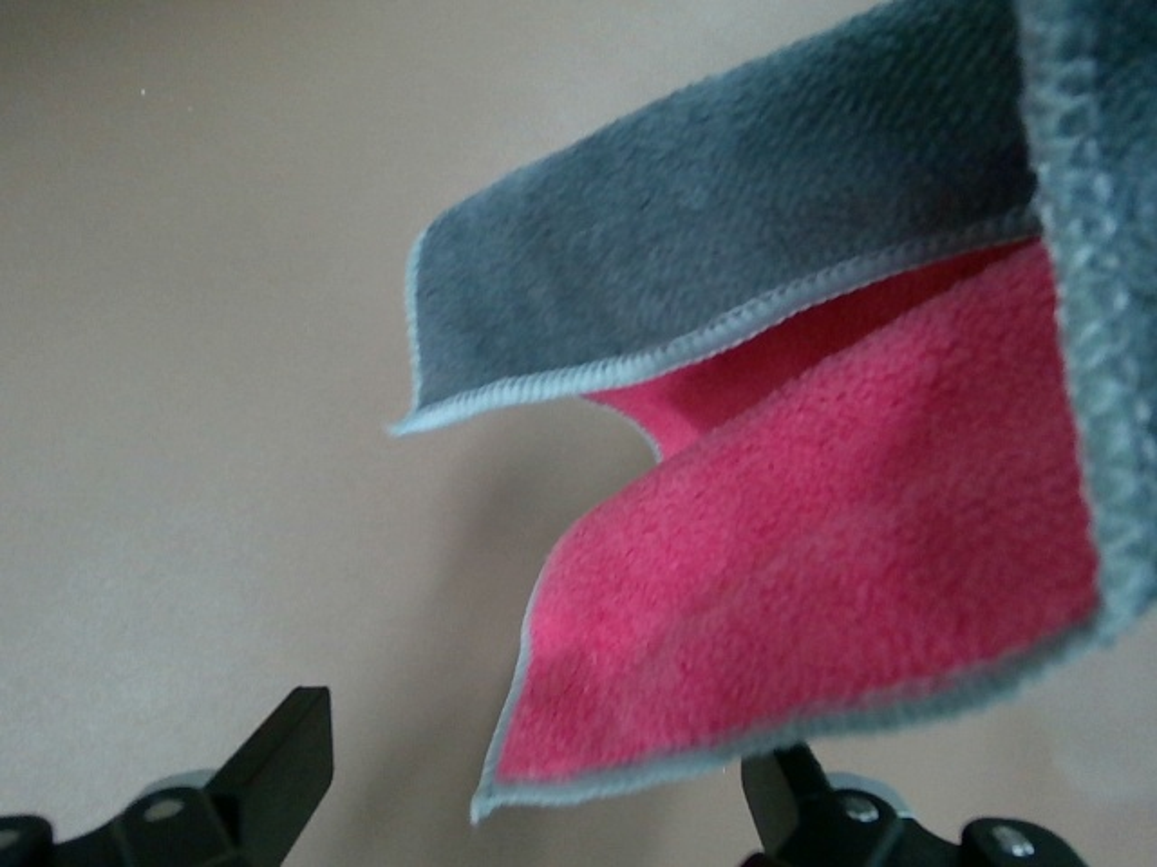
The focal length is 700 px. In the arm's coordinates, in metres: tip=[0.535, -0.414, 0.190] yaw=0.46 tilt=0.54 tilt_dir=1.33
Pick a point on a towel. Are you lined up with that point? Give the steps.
Towel: at (834, 176)
Going straight down, the gripper lands at: (503, 701)
Gap right in the image ≈ 0.026 m
Gap up in the image ≈ 0.089 m
Image right, in the arm's axes = (cos(yaw), sin(yaw)) = (cos(0.46), sin(0.46)) = (0.896, 0.444)
Image up, in the arm's axes = (-sin(yaw), cos(yaw)) = (-0.444, 0.896)
Move = gap right * image right + gap up * image up = 0.026 * (0.896, 0.444) + 0.089 * (-0.444, 0.896) = (-0.016, 0.091) m
New position = tip + move = (0.535, -0.414) + (-0.016, 0.091) = (0.519, -0.323) m
Distance to move = sqrt((-0.016)^2 + 0.091^2) = 0.092 m
Lined up (within 0.02 m)? 0.092 >= 0.02, so no
